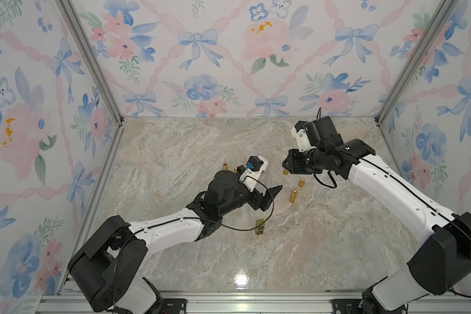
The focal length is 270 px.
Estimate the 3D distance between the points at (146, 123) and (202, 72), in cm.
35.0
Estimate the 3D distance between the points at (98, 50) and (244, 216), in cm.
79.9
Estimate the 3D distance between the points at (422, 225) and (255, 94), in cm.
82.9
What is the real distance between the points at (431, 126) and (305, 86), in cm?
47.1
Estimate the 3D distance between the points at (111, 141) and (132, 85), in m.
0.27
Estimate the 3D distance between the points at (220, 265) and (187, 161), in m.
0.42
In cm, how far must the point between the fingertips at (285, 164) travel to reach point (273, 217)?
21.4
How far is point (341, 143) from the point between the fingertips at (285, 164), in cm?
22.6
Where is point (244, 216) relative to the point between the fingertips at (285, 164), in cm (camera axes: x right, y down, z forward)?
-12.2, 18.2, 9.8
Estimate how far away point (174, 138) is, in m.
1.17
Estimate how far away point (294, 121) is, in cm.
122.9
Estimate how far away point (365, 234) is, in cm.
90.6
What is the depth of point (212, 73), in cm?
108.9
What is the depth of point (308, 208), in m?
0.96
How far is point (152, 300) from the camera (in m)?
0.63
